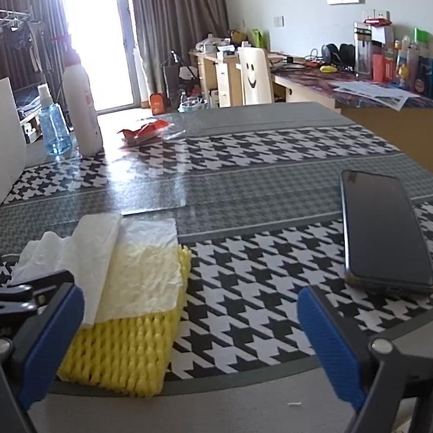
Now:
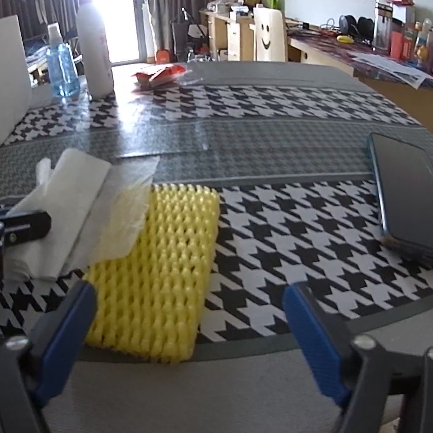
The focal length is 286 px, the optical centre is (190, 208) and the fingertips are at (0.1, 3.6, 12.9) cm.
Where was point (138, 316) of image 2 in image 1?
[117, 358]
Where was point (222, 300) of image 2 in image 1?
[191, 344]
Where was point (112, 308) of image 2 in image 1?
[97, 352]
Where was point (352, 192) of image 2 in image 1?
[320, 234]
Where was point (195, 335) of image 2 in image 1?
[163, 374]
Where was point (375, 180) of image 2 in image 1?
[343, 219]
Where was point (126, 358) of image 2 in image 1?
[109, 392]
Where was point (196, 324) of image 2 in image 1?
[165, 365]
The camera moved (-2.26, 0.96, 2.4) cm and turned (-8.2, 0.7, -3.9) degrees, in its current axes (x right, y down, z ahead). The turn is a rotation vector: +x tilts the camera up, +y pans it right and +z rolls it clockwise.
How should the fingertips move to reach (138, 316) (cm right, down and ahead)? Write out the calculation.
In image 1: (117, 358)
Lens distortion: too large to triangulate
Estimated depth ≈ 12.1 cm
Right of the camera ≈ -2.3 cm
Down from the camera ≈ 4.9 cm
Offset = (right, down, depth) − fingertips = (-2.3, 4.9, 12.1) − (0.1, 3.6, 12.9) = (-2.4, 1.3, -0.8) cm
Between the fingers? maybe
